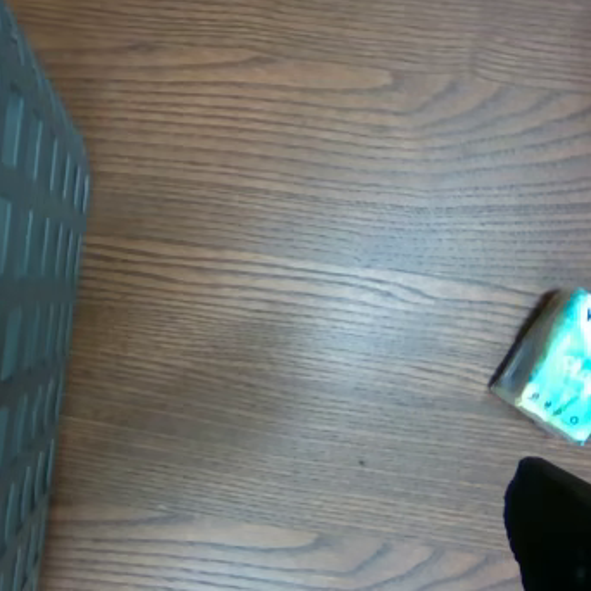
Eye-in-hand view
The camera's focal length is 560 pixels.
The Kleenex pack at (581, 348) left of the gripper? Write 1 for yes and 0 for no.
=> 0
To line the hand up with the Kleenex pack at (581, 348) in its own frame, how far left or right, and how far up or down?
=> Right by 18.8 centimeters, then down by 9.5 centimeters.
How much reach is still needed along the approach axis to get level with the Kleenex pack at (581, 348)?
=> 18.9 centimeters.
